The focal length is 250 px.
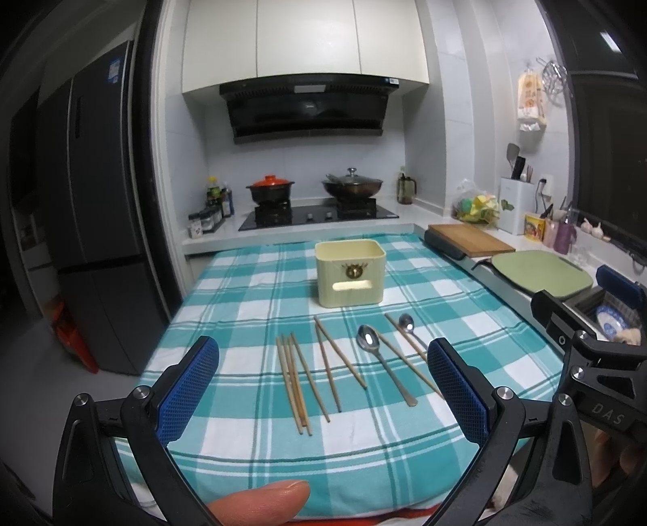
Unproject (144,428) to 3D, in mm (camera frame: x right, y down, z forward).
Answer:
(-51, 46, 47)

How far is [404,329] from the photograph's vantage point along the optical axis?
487 millimetres

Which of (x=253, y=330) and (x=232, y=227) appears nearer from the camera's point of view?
(x=253, y=330)

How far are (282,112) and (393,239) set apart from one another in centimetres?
88.4

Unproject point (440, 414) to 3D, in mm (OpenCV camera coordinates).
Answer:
(177, 218, 293)

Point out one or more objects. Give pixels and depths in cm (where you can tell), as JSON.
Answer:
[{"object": "cream utensil holder", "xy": [349, 273], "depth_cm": 55.2}, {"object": "teal checked tablecloth", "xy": [251, 291], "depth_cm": 67.1}, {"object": "dark fridge", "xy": [96, 226]}]

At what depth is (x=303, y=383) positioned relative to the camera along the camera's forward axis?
38.4 cm

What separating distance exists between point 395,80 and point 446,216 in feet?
2.448

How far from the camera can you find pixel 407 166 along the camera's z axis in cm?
144.2

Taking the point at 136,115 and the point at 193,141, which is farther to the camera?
the point at 193,141

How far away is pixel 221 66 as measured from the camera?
2.677 feet

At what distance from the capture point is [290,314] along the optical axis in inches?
22.54

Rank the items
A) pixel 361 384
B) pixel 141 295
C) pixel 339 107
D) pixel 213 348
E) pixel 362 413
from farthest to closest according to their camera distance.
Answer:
pixel 339 107
pixel 141 295
pixel 361 384
pixel 362 413
pixel 213 348

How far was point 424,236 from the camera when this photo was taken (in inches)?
36.57

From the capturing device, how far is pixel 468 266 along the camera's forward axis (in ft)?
2.185

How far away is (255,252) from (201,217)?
1.134 feet

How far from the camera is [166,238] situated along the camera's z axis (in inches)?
34.12

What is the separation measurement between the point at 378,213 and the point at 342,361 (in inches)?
35.96
